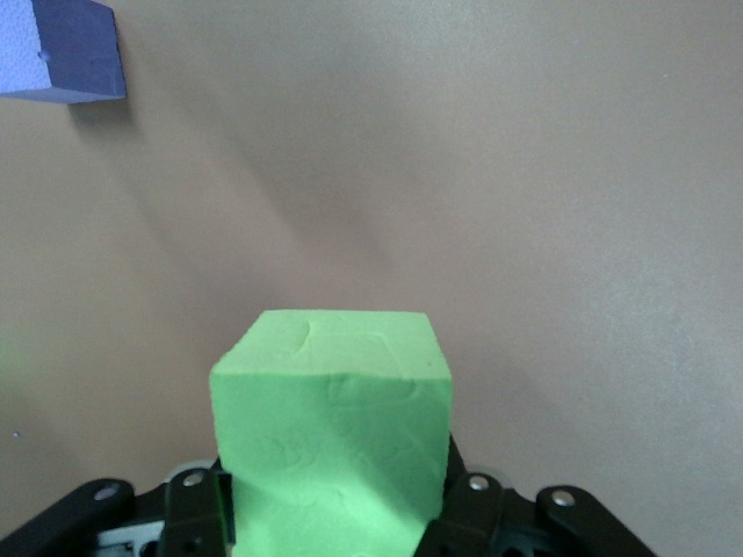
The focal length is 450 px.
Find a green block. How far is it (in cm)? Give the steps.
Pixel: (331, 400)
Edge pixels: (216, 433), (448, 433)
Size in pixels = 448 - 216 = 232 px
True size ≈ 5.7 cm
Depth = focal length × true size / size in pixels = 450 × 5.7 / 232 = 11.1 cm
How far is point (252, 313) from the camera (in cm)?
34.4
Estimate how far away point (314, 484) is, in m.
0.113
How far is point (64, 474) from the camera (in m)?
0.461
